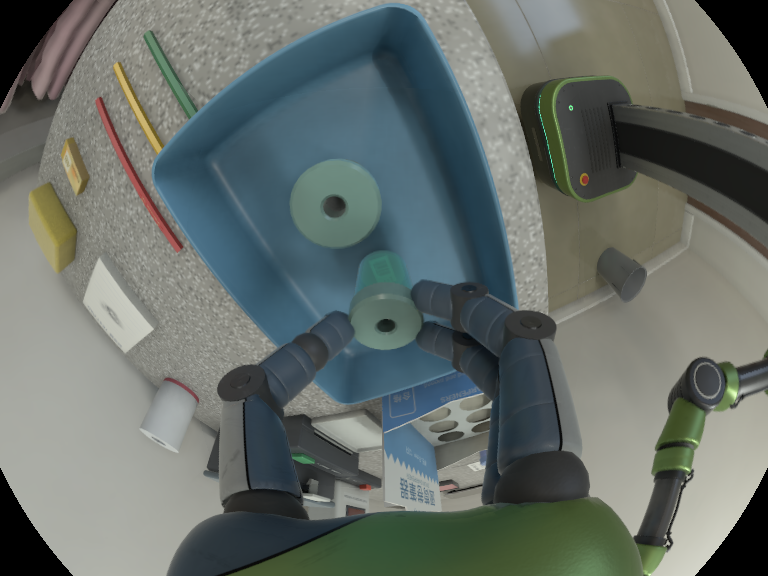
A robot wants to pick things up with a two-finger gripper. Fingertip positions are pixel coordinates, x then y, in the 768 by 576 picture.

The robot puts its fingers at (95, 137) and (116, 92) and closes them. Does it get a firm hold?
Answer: No

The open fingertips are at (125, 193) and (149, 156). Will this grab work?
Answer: Yes

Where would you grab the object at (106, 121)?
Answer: [[125, 177], [138, 156]]

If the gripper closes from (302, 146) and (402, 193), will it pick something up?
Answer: Yes

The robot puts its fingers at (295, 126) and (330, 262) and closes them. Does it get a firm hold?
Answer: Yes

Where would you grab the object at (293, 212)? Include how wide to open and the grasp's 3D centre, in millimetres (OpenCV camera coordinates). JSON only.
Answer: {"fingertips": [[288, 170], [393, 216]], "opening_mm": 59, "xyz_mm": [-21, -48, 120]}

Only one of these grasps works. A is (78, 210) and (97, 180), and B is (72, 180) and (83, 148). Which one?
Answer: B

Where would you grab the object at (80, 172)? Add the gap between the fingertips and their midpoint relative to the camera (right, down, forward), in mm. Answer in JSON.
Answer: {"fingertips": [[73, 194], [83, 134]], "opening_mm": 73, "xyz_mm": [-304, -121, 94]}

